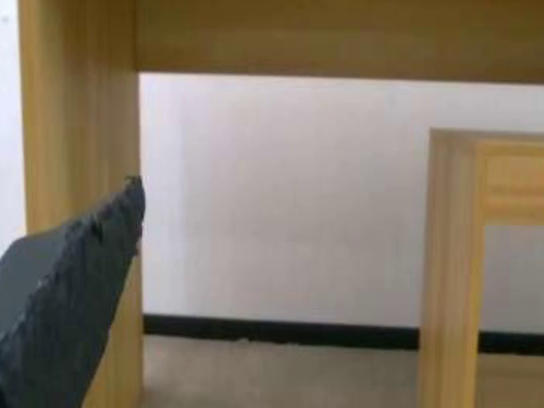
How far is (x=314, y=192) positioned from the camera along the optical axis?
1322 mm

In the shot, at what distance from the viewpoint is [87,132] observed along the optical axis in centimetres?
88.2

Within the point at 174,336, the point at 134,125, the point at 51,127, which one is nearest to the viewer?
the point at 51,127

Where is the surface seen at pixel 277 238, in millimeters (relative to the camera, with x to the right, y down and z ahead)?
(17, 67, 1352)

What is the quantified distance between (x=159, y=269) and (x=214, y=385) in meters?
0.341

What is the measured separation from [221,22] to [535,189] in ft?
2.108

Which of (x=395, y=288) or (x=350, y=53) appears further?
(x=395, y=288)

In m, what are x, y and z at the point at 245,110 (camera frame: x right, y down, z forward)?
(-0.067, -0.184, 1.323)

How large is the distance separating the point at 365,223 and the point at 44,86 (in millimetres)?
820

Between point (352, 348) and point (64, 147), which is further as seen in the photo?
point (352, 348)

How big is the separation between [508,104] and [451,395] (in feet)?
2.180

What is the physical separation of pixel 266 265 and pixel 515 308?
0.659 meters

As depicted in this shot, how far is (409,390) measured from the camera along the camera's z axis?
1.141m

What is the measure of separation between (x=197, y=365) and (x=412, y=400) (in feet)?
1.729

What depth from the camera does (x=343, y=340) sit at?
1.352m

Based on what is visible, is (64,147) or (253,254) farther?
(253,254)

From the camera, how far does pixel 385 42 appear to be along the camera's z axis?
0.978 metres

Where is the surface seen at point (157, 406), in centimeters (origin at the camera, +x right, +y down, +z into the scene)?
(-24.7, 32.9, 111.7)

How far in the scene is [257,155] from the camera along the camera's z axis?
133.4 cm

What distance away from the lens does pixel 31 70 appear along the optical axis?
720 mm

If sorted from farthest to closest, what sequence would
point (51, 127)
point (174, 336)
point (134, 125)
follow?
point (174, 336)
point (134, 125)
point (51, 127)

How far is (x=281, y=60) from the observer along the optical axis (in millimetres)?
1017

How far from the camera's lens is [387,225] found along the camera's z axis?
1.302 m
